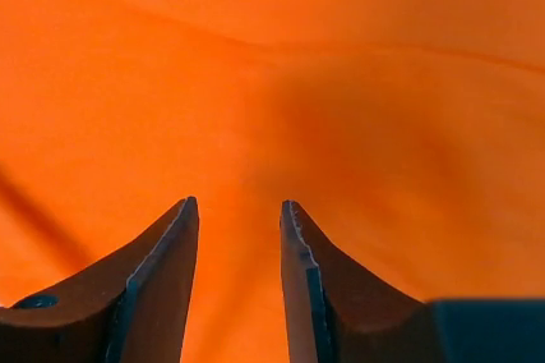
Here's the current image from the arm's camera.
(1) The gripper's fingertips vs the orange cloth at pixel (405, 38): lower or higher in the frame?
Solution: In the frame, the gripper's fingertips appear lower than the orange cloth at pixel (405, 38).
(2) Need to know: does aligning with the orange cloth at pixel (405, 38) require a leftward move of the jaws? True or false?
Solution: False
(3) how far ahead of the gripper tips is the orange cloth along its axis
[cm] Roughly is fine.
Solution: 7 cm along the approach axis.
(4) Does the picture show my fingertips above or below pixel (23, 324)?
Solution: The fingertips appear above pixel (23, 324) in the picture.
